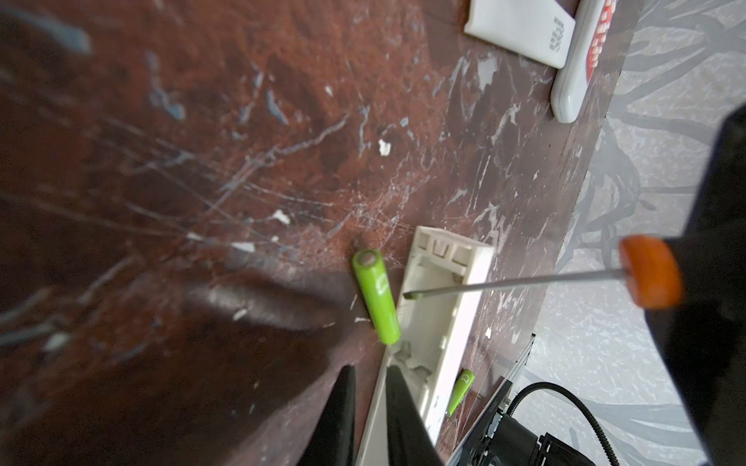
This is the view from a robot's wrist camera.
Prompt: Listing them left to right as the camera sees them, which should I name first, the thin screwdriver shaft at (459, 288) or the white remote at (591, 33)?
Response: the thin screwdriver shaft

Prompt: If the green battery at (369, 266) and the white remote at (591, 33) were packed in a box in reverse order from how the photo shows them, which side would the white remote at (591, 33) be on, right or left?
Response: left

